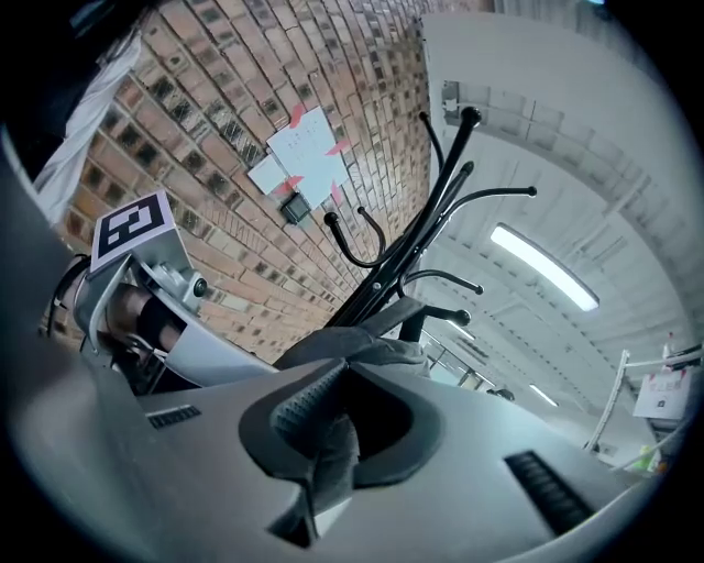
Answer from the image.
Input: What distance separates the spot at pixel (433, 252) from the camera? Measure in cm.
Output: Around 244.7 cm.
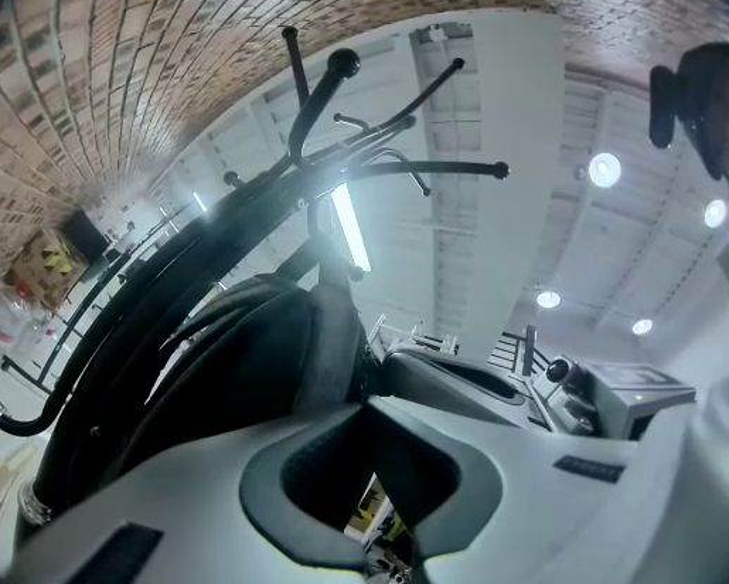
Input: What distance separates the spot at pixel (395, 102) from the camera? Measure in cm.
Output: Around 115.9 cm.
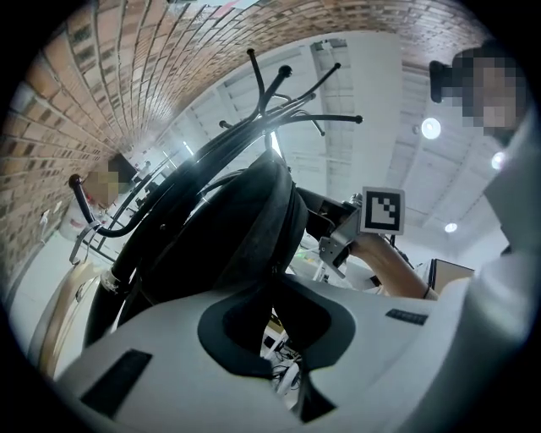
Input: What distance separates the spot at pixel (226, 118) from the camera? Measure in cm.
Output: Around 184.3 cm.
